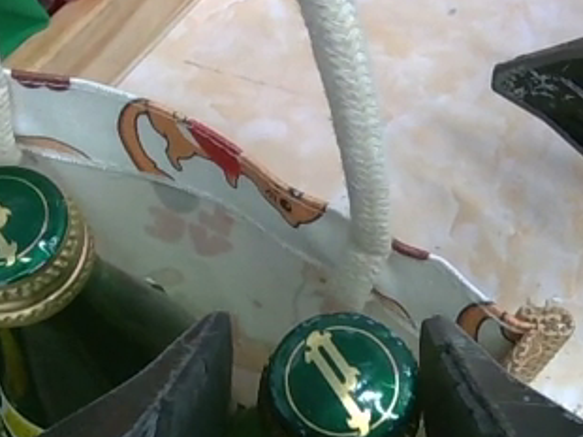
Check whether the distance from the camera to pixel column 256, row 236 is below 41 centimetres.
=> yes
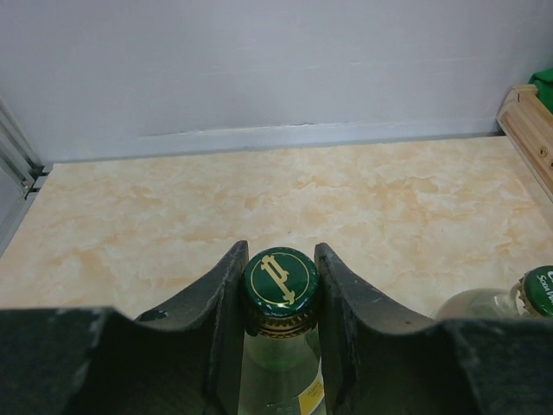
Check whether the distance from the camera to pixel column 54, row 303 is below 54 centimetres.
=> yes
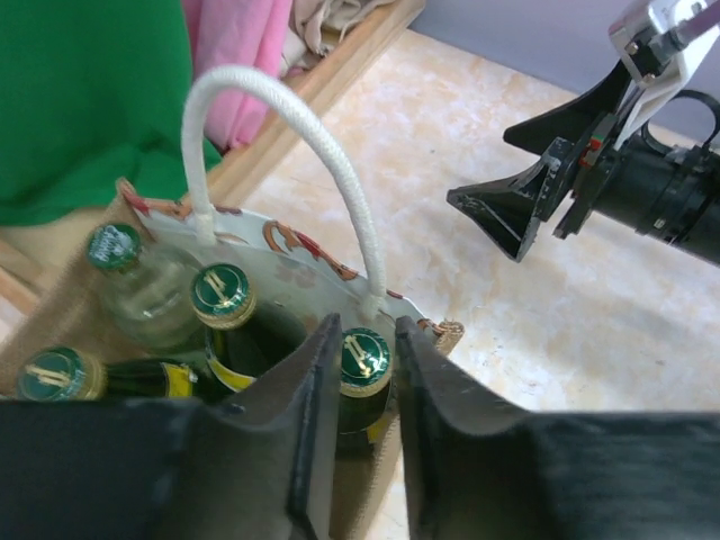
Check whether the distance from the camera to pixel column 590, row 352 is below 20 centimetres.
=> no
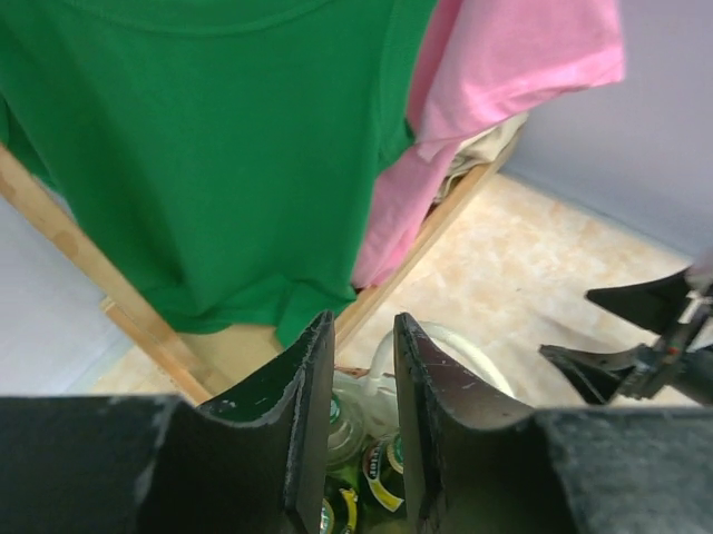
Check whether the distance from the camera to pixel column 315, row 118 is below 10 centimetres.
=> no
